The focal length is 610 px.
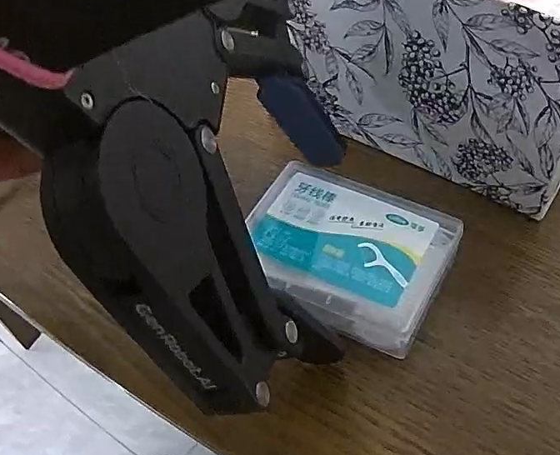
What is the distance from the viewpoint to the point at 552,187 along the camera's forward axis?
0.24 meters

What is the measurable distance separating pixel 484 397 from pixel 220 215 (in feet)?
0.40

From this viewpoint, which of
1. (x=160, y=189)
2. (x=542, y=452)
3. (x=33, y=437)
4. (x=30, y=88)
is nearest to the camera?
(x=30, y=88)

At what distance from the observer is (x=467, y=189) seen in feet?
0.89

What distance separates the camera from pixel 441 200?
0.27 metres

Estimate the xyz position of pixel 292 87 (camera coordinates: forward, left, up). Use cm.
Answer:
(22.4, -0.4, 5.1)

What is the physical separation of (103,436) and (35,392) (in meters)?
0.18

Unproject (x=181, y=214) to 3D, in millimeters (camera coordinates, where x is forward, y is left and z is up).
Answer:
(142, 23, 3)

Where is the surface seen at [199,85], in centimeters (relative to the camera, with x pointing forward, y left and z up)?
(16.1, 2.2, 3.8)

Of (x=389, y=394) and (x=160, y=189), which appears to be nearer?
(x=160, y=189)

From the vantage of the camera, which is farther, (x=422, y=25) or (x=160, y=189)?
(x=422, y=25)

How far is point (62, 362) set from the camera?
3.572 ft

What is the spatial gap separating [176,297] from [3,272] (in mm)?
190

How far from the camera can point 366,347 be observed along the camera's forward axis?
231mm

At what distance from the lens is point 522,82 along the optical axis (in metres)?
0.21

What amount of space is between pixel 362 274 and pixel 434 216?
3.9cm

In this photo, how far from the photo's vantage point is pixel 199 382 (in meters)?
0.14

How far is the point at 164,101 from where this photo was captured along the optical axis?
0.14 metres

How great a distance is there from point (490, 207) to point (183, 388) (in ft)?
0.56

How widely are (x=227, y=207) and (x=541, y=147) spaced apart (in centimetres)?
13.2

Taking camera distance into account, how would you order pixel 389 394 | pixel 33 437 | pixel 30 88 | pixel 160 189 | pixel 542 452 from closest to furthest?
pixel 30 88, pixel 160 189, pixel 542 452, pixel 389 394, pixel 33 437

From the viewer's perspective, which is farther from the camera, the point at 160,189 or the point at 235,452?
the point at 235,452

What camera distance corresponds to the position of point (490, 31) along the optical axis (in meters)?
0.20
